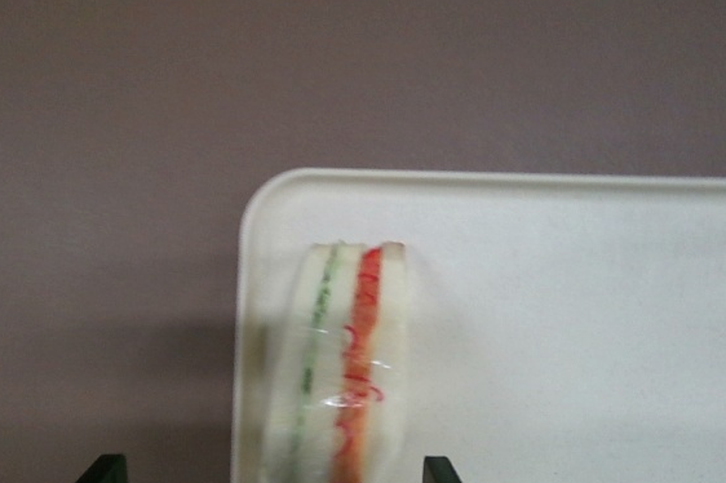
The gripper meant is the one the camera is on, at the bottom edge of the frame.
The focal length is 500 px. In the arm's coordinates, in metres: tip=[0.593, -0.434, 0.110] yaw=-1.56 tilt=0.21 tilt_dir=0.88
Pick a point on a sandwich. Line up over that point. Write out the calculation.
Sandwich: at (331, 399)
Spot straight below the gripper: (308, 417)
Error right in the picture: about 0.009 m
Error up in the picture: about 0.007 m
Picture right, in the arm's axes = (cos(yaw), sin(yaw)) = (cos(-1.56), sin(-1.56)) = (0.011, -1.000)
Picture up, in the arm's axes = (-sin(yaw), cos(yaw)) = (1.000, 0.011)
Move = error right * picture right + error up * picture up = 0.009 * (0.011, -1.000) + 0.007 * (1.000, 0.011) = (0.007, -0.009) m
Goal = tip + move = (0.593, -0.434) + (0.007, -0.009) = (0.600, -0.443) m
Length of the move = sqrt(0.007^2 + (-0.009)^2) = 0.011 m
Lined up before moving (within 0.02 m)? 0.011 < 0.02, so yes
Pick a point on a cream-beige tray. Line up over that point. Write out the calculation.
Cream-beige tray: at (571, 322)
Spot straight below the gripper: (308, 417)
Error right in the picture: about 0.123 m
Error up in the picture: about 0.039 m
Picture right, in the arm's axes = (cos(yaw), sin(yaw)) = (cos(-1.56), sin(-1.56)) = (0.011, -1.000)
Picture up, in the arm's axes = (-sin(yaw), cos(yaw)) = (1.000, 0.011)
Move = error right * picture right + error up * picture up = 0.123 * (0.011, -1.000) + 0.039 * (1.000, 0.011) = (0.040, -0.123) m
Goal = tip + move = (0.593, -0.434) + (0.040, -0.123) = (0.633, -0.557) m
Length of the move = sqrt(0.040^2 + (-0.123)^2) = 0.129 m
Lined up before moving (within 0.02 m)? 0.129 >= 0.02, so no
